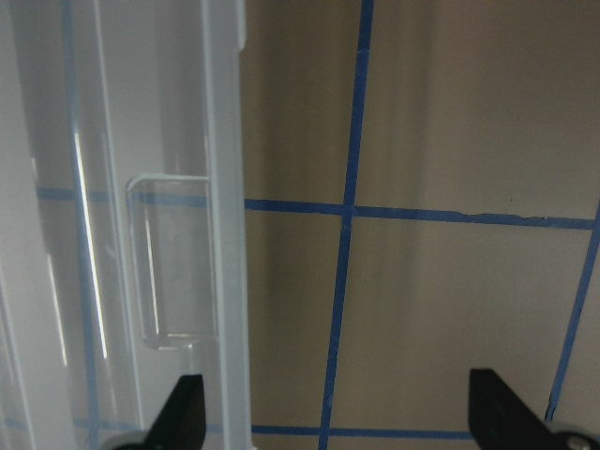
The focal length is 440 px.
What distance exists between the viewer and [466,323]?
1.405 ft

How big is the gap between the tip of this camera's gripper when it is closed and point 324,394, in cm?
30.7

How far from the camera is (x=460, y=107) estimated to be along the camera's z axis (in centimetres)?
37.3

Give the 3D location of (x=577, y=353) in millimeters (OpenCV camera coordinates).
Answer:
(281, 131, 442)

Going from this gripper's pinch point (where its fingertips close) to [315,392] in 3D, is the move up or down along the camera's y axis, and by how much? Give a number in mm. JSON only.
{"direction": "down", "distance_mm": 113}

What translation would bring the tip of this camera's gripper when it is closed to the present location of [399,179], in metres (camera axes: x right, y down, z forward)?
(0.075, -0.098, 0.228)

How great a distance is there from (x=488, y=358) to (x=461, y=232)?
0.140 m

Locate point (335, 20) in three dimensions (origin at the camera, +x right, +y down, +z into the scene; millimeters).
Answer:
(27, -166, 352)

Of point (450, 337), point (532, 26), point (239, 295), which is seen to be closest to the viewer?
point (239, 295)

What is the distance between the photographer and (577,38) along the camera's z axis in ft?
1.185

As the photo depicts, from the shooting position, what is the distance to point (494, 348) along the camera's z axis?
43.7cm

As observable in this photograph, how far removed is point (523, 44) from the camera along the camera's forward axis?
0.361 m

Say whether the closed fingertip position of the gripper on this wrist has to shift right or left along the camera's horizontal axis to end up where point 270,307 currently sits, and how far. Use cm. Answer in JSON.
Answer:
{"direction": "left", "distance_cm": 4.2}

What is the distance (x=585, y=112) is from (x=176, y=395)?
1.330ft

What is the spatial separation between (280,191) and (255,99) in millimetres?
81

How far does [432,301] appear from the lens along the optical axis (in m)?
0.421

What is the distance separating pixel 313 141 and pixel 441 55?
0.414 ft

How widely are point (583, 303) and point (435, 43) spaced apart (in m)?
0.289

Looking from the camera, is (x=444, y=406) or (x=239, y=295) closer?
(x=239, y=295)

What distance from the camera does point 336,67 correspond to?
1.186 ft

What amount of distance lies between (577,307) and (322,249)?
0.260m

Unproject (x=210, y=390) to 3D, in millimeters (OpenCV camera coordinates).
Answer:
(-90, 162, 427)

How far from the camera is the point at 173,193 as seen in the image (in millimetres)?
384

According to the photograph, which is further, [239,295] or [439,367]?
[439,367]

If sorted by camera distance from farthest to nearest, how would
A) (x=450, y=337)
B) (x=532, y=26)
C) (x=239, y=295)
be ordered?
(x=450, y=337) > (x=532, y=26) > (x=239, y=295)

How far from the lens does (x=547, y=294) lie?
1.388 feet
